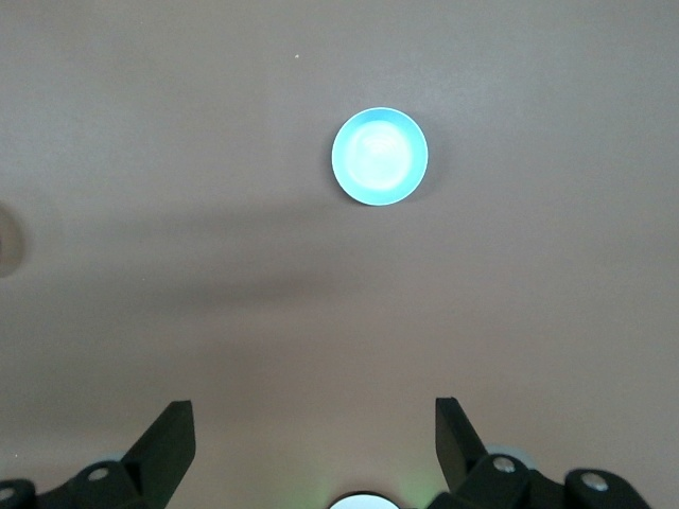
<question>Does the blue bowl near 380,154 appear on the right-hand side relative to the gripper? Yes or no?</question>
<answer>Yes</answer>
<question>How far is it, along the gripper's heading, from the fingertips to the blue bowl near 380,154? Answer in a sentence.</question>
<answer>In the pointing direction, the distance still to close between the jaws and the blue bowl near 380,154 is 40.3 centimeters.</answer>
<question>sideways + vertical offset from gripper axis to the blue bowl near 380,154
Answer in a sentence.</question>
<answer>The sideways and vertical offset from the gripper's axis to the blue bowl near 380,154 is 6.5 centimeters to the right and 15.0 centimeters up.</answer>
